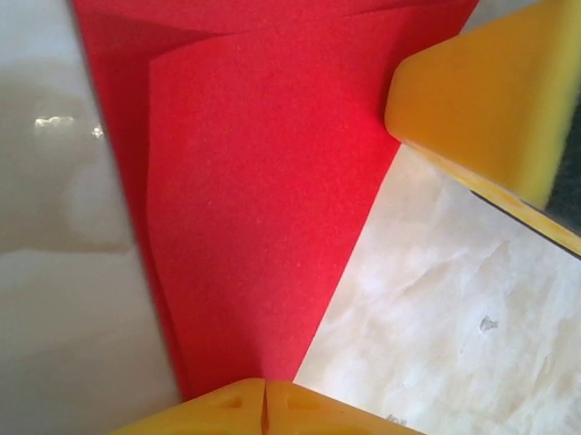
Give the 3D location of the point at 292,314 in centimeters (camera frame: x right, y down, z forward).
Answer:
(0.0, 2.1, 9.6)

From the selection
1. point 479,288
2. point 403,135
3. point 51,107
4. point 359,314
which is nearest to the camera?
point 51,107

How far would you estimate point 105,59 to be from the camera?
0.063 metres

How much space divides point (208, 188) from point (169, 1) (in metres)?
0.029

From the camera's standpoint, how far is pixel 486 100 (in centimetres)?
7.5

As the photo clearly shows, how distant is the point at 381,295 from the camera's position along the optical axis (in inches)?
4.63

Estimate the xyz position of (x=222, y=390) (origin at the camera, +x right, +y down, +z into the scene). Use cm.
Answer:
(-1.3, 3.2, 8.1)

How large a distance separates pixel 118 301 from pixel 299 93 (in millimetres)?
50

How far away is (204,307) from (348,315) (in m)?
0.043

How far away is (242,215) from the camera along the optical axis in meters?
0.083

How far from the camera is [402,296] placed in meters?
0.124

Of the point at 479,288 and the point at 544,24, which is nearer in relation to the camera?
the point at 544,24

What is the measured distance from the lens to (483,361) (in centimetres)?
16.7

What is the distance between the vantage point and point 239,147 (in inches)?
3.13

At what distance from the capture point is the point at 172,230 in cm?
7.4

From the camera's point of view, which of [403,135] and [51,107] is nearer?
[51,107]

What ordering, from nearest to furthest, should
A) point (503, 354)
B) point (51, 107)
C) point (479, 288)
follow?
point (51, 107) → point (479, 288) → point (503, 354)

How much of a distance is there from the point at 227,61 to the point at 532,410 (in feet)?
0.736

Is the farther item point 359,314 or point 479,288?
point 479,288

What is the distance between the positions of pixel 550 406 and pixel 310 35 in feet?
0.775

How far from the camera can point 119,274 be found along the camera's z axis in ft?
0.234

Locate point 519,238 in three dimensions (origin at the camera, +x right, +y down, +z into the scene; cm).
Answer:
(8.2, 0.8, 16.3)

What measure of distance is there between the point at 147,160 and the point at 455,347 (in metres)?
0.124
